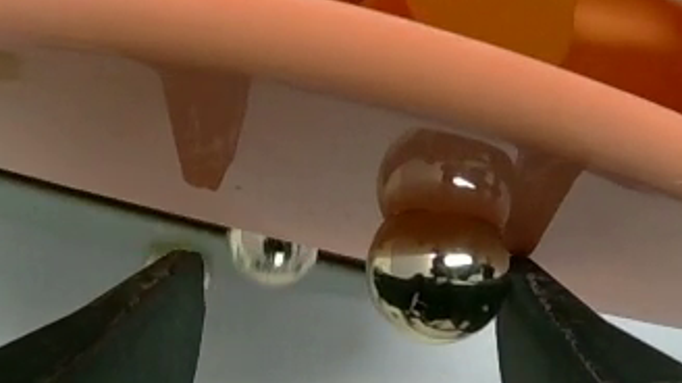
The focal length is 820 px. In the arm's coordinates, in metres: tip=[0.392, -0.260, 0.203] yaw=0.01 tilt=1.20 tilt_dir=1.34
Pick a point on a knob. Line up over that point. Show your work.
Knob: at (439, 271)
Where the gripper would land: (346, 272)
Gap right in the picture ≈ -0.001 m
Gap up in the picture ≈ -0.003 m
Picture right, in the arm's axes = (cos(yaw), sin(yaw)) = (cos(0.01), sin(0.01)) = (1.000, 0.010)
Picture up, in the arm's axes = (-sin(yaw), cos(yaw)) = (-0.010, 1.000)
Move = gap right × picture right + gap up × picture up = -0.001 × (1.000, 0.010) + (-0.003) × (-0.010, 1.000) = (-0.001, -0.003) m
New position = tip + move = (0.392, -0.260) + (-0.001, -0.003) = (0.391, -0.263) m
Length of the move = √((-0.001)² + (-0.003)²) = 0.003 m
Lined up already (within 0.02 m)? 0.003 < 0.02, so yes
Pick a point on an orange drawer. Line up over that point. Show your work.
Orange drawer: at (142, 59)
Where the gripper would land: (346, 272)
Gap right in the picture ≈ -0.050 m
Gap up in the picture ≈ 0.016 m
Picture right, in the arm's axes = (cos(yaw), sin(yaw)) = (cos(0.01), sin(0.01)) = (1.000, 0.010)
Picture up, in the arm's axes = (-sin(yaw), cos(yaw)) = (-0.010, 1.000)
Move = gap right × picture right + gap up × picture up = -0.050 × (1.000, 0.010) + 0.016 × (-0.010, 1.000) = (-0.050, 0.015) m
New position = tip + move = (0.392, -0.260) + (-0.050, 0.015) = (0.342, -0.245) m
Length of the move = √((-0.050)² + 0.015²) = 0.052 m
Lined up already (within 0.02 m)? 0.052 ≥ 0.02, so no
